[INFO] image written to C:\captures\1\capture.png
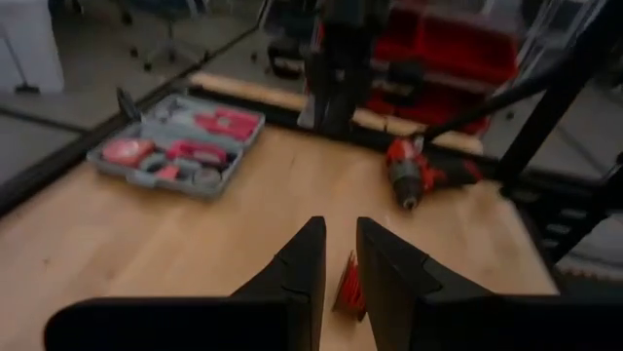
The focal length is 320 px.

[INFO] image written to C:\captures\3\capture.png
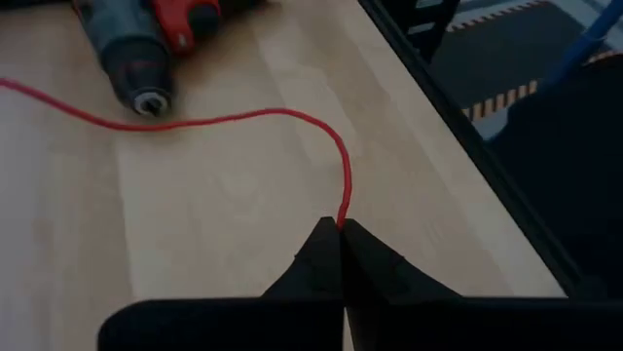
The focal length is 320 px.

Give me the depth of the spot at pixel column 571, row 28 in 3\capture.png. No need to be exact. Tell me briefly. 1612 millimeters.
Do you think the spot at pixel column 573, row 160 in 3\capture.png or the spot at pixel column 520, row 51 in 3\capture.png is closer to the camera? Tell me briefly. Going with the spot at pixel column 573, row 160 in 3\capture.png.
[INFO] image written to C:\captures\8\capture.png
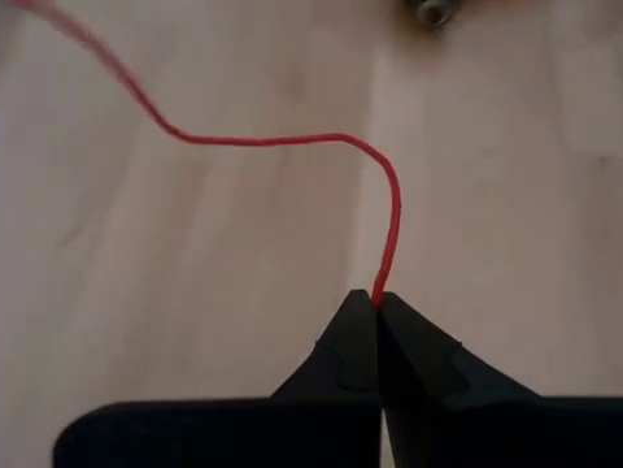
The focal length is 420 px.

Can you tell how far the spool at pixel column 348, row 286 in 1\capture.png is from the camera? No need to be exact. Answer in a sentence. It's 359 millimeters away.
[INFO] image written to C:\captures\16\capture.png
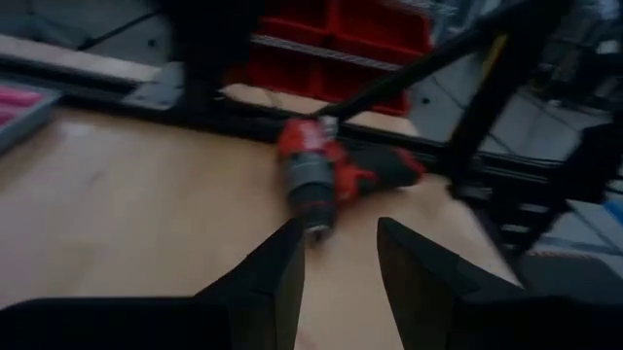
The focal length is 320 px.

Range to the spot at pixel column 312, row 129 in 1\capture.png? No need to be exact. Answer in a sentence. The spot at pixel column 312, row 129 in 1\capture.png sits about 661 millimeters away.
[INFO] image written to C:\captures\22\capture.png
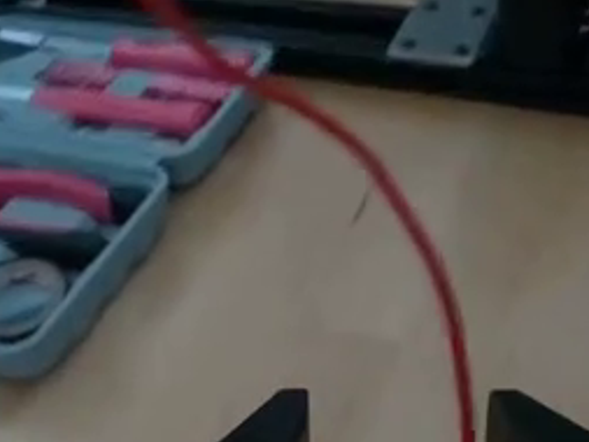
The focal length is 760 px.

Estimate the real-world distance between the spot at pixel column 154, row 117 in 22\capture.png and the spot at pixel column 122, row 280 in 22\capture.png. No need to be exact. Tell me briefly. Best guess: 107 millimeters.
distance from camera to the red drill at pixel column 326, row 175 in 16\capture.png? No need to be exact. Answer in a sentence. The depth is 301 millimeters.
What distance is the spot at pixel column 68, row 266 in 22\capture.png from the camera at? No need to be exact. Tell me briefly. Looks like 329 millimeters.
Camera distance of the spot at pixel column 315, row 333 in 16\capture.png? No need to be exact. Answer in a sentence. That's 222 millimeters.
